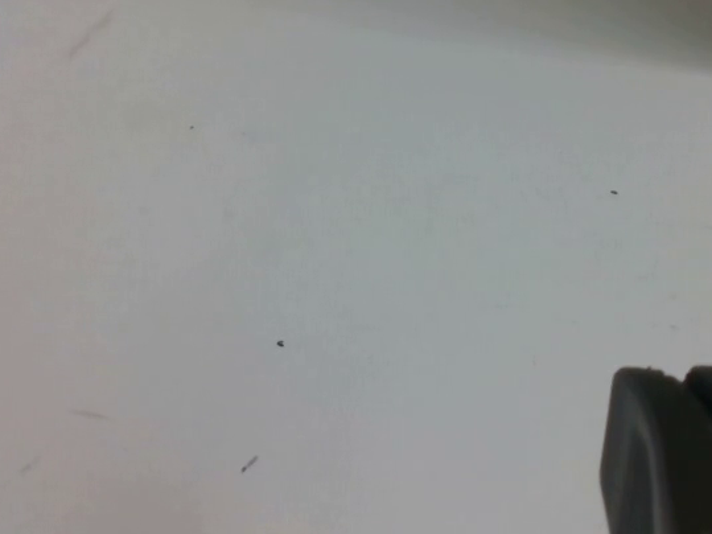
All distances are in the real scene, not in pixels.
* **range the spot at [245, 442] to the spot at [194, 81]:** 18 cm.
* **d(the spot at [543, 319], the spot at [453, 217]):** 5 cm.
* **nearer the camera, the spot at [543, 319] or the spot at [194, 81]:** The spot at [543, 319].
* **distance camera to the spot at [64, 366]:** 26 cm.
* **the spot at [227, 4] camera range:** 39 cm.
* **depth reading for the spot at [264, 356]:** 26 cm.
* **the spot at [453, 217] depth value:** 30 cm.
